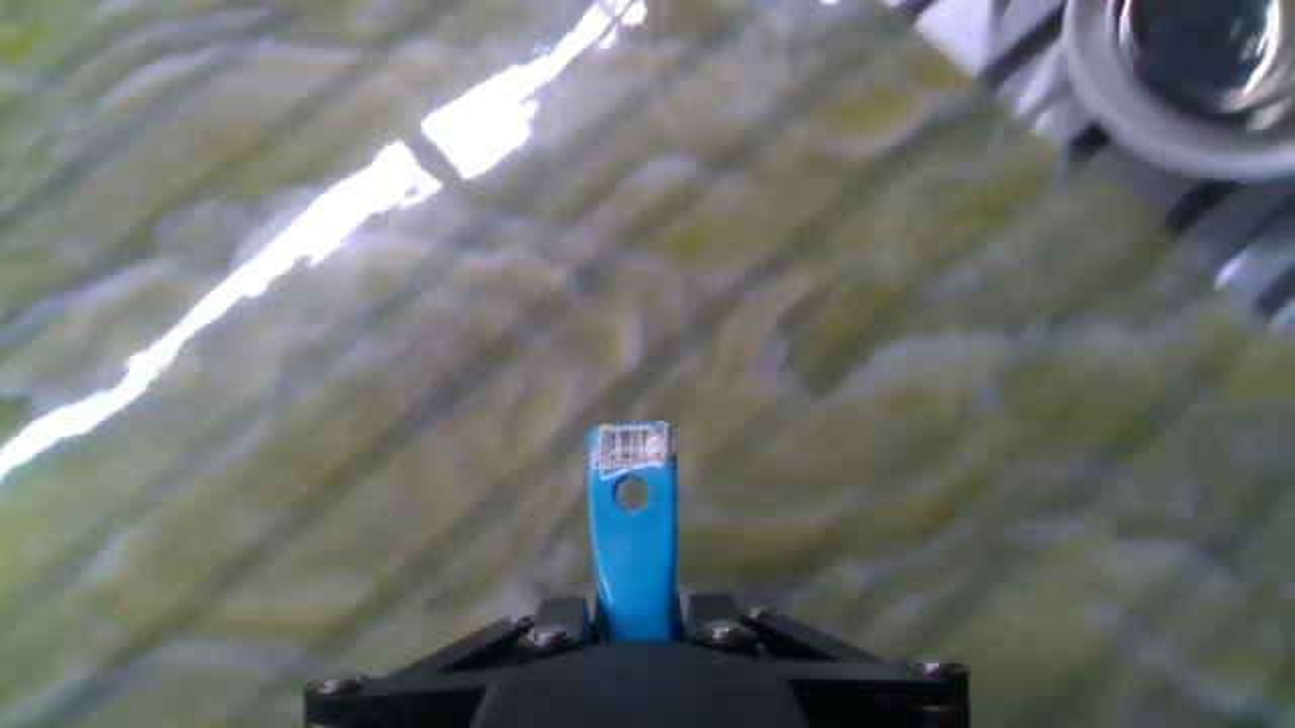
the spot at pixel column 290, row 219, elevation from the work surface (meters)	0.000
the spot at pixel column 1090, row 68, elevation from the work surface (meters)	0.016
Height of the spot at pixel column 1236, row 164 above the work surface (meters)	0.017
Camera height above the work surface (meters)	0.292
